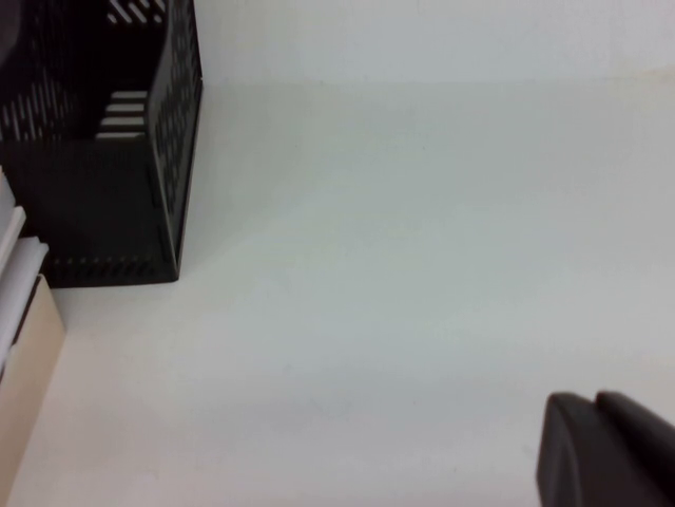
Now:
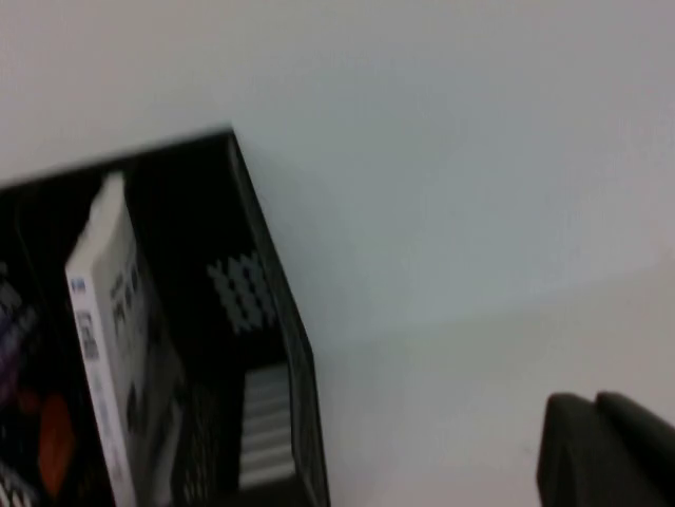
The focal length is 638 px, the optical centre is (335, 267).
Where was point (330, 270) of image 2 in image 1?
out of view
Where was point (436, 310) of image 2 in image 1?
[355, 45]
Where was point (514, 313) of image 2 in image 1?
[439, 76]
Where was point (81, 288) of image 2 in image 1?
out of view
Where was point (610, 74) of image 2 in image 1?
out of view
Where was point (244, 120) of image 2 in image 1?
out of view
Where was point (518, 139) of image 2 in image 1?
out of view
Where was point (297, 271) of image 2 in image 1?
out of view
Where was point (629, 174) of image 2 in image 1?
out of view
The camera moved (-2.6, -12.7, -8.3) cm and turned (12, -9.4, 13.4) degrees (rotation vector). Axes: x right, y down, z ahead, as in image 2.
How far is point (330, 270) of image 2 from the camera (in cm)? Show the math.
In image 1: out of view, so can't triangulate
Depth by eye ≈ 62.3 cm
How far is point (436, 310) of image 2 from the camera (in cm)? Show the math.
In image 1: (355, 45)
Lens distortion: small
With the camera's turn undone = (355, 45) rotated by (-12, 9.4, -13.4) degrees = (422, 173)
Disparity in y = 173 − 310 = -137 px
Pixels from centre = 173 − 267 = -94 px
Depth = (focal length × move down − pixels from centre × move ahead) ÷ disparity = (638 × (-12.7) − (-94) × (-8.3)) ÷ (-137) = (-8102.6 − 780.2) ÷ (-137) = -8882.8 ÷ (-137) = 64.8 cm
